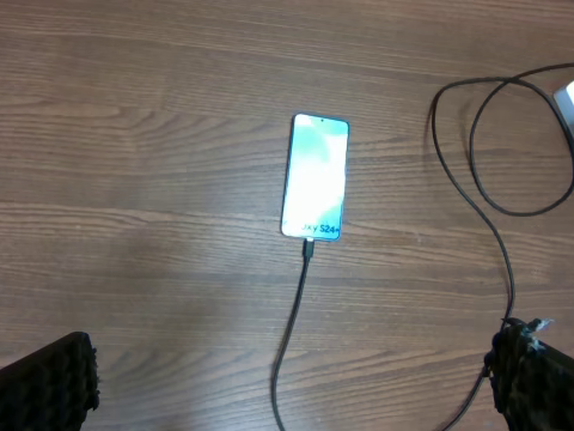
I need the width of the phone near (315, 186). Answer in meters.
The phone near (315, 186): about 0.074 m.

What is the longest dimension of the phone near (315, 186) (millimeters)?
156 mm or so.

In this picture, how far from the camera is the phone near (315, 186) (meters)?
About 0.490 m.

